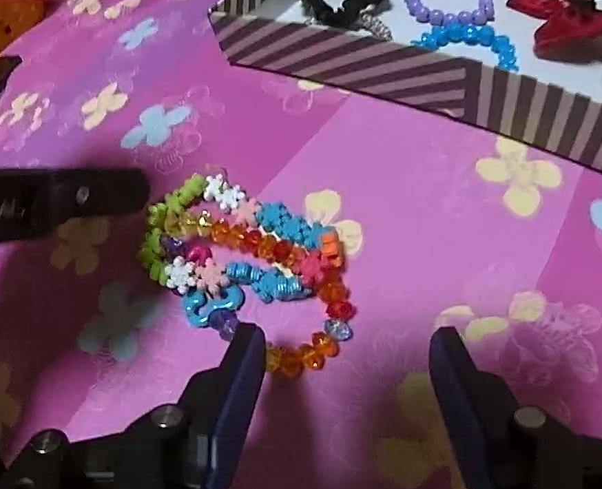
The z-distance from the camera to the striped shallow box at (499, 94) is 14.8 centimeters.
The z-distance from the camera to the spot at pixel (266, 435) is 13.1 centimeters.
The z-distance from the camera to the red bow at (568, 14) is 17.4 centimeters.
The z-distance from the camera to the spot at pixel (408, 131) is 18.2 centimeters.
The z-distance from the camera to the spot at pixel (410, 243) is 15.4 centimeters.
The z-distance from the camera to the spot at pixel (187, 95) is 23.4 centimeters.
